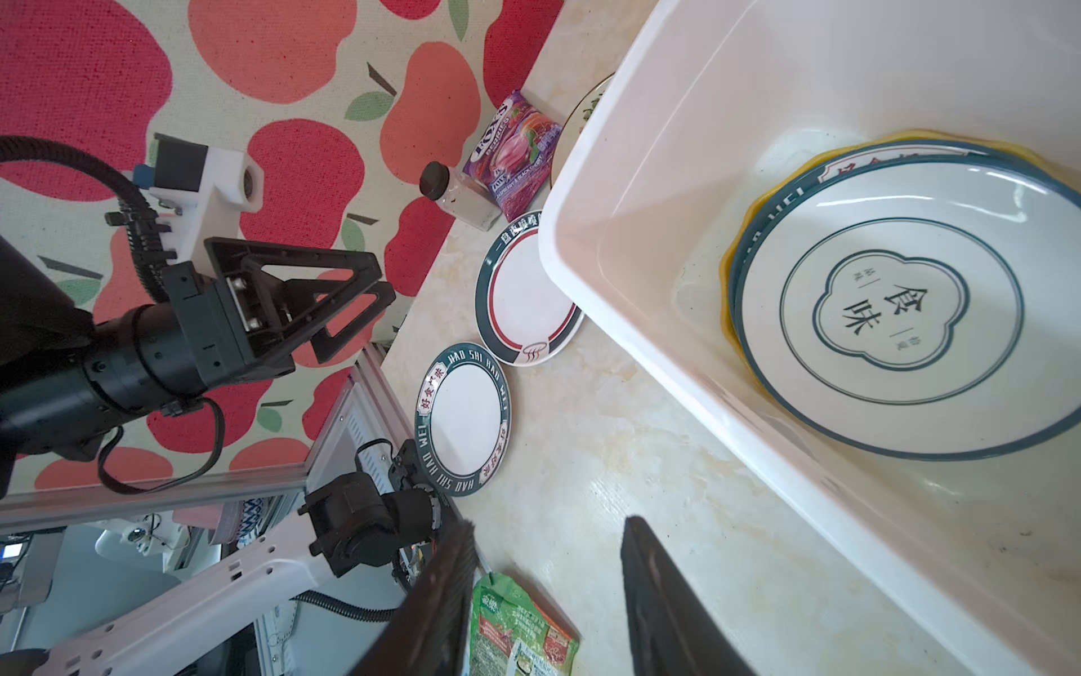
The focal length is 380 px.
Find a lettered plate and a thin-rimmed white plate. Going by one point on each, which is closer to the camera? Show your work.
Lettered plate: at (527, 318), depth ~ 46.5 cm
Thin-rimmed white plate: at (906, 315), depth ~ 24.0 cm
Comparison: 24.0 < 46.5
Answer: thin-rimmed white plate
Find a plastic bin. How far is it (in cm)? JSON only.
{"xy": [749, 85], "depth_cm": 26.8}
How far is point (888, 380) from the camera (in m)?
0.240
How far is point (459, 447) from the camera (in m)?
0.494
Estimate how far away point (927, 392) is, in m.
0.228
